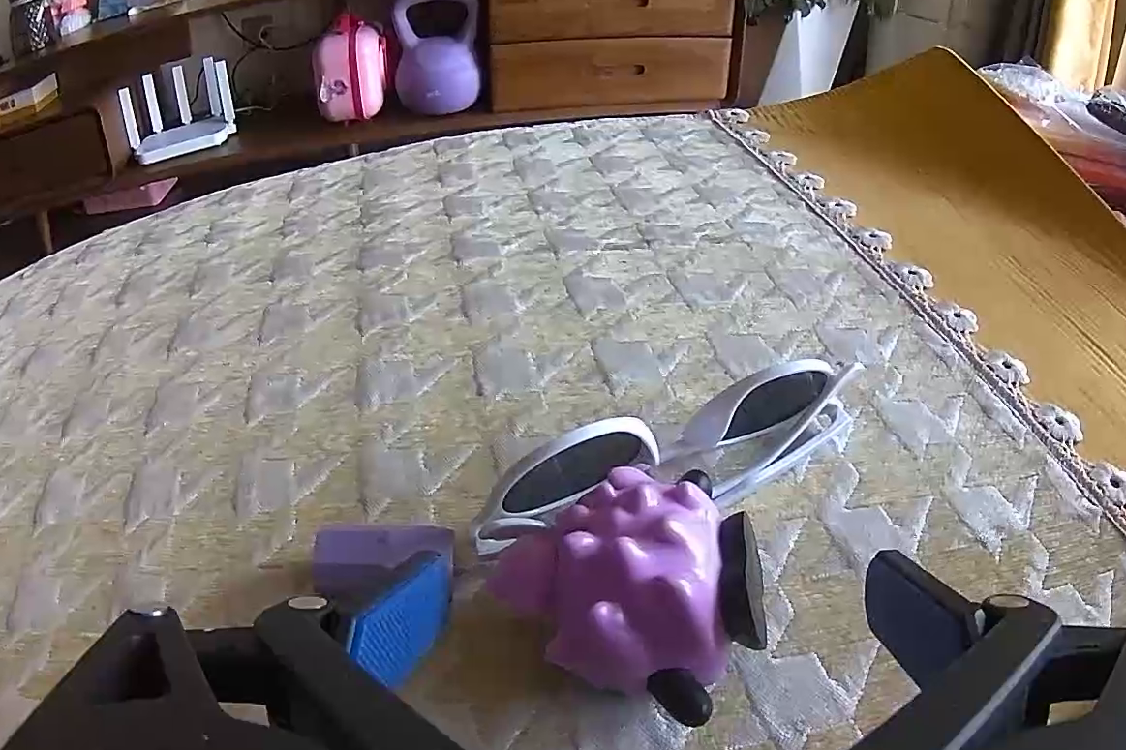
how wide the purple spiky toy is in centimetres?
~5.3 cm
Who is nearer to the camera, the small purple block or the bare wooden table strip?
the small purple block
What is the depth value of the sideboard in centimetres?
~132.8 cm
